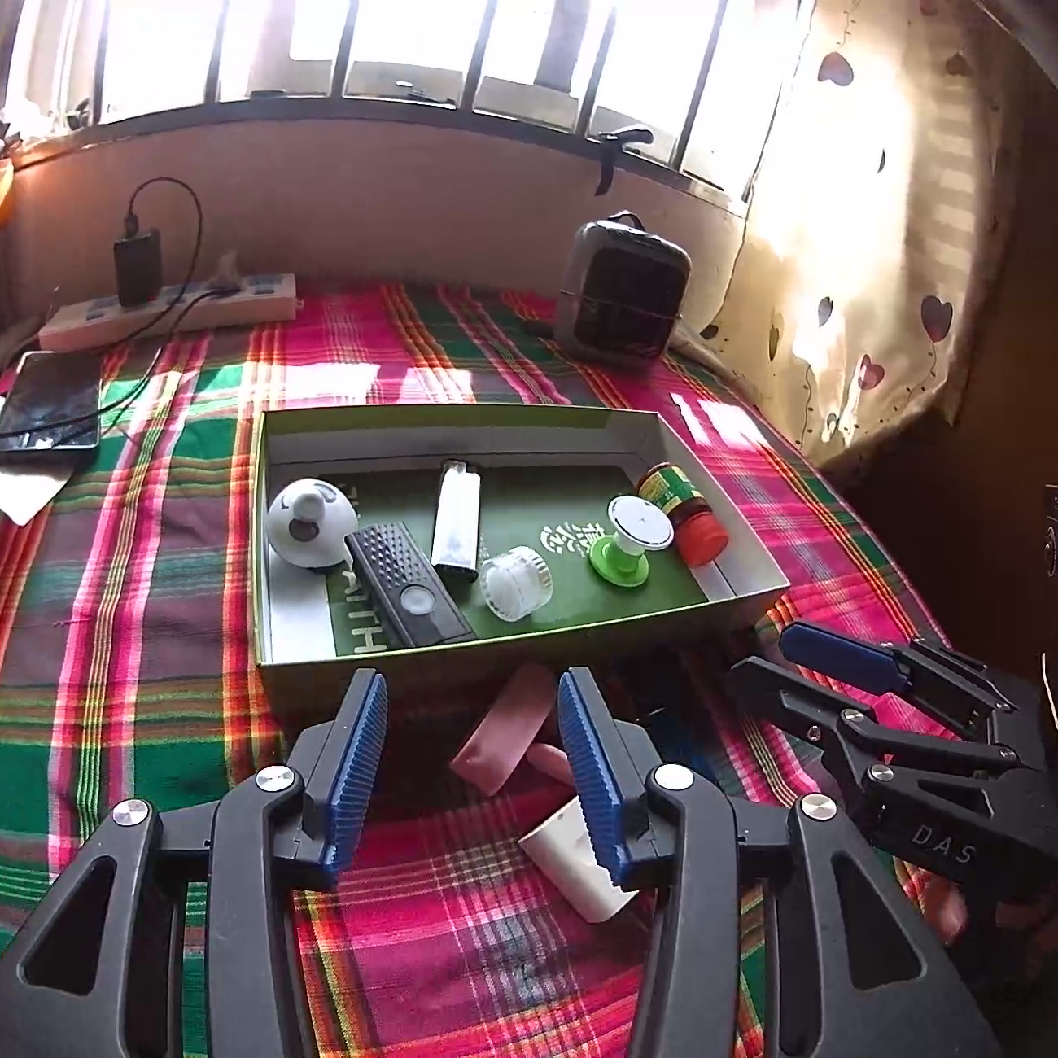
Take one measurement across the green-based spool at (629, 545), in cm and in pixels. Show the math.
Physical size ≈ 4.4 cm
Edge pixels: (611, 582), (650, 503)
Apparent size = √((650 − 611)² + (582 − 503)²) = 88 px
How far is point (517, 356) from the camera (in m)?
0.417
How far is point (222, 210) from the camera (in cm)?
39.7
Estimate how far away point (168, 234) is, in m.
0.390
